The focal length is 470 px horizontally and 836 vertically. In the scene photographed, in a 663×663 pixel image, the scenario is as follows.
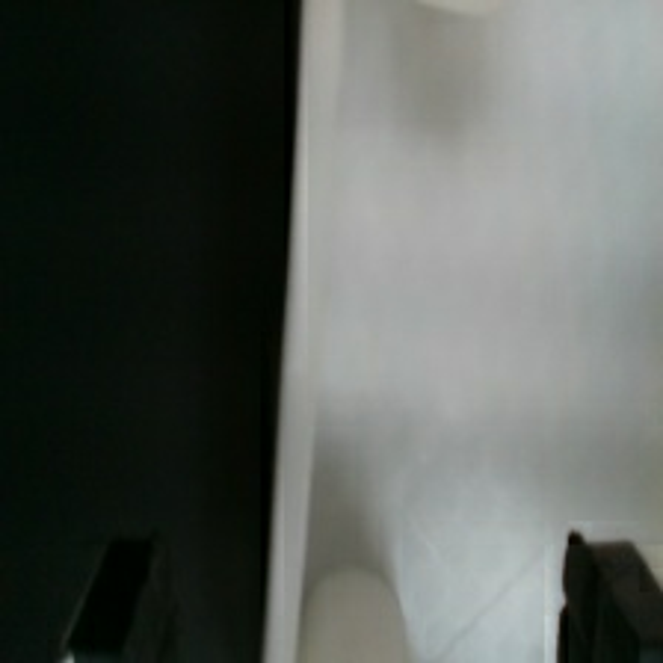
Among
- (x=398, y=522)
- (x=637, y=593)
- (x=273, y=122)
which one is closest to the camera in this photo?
(x=637, y=593)

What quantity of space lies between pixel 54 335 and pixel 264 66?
0.211 ft

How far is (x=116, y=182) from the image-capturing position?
10.9 centimetres

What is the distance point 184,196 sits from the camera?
4.32 inches

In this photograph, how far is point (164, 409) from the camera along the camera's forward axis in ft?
0.396

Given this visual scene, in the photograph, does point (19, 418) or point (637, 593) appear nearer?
point (637, 593)

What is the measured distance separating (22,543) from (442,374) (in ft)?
0.380

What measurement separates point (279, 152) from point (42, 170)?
0.054 meters

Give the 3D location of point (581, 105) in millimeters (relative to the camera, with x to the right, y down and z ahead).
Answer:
(57, -29, 110)

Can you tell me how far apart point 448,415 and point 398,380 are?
1.5cm

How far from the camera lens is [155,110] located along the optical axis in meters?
0.105

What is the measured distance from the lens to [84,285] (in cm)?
11.3

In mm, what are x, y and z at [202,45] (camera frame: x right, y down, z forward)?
(-29, -35, 103)

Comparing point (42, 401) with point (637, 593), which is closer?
point (637, 593)

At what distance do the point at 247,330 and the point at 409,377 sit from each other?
0.139ft

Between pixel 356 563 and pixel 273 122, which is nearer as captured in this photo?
pixel 273 122

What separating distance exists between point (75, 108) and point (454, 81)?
0.281 ft

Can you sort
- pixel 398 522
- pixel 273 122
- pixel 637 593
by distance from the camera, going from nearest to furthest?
pixel 637 593
pixel 273 122
pixel 398 522

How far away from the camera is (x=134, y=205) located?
110 millimetres

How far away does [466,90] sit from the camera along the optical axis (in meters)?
0.108

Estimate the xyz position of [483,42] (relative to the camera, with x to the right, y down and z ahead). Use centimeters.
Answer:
(3.3, -3.6, 10.6)

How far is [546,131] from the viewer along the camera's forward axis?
111 millimetres

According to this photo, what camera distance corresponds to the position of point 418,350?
4.73 inches
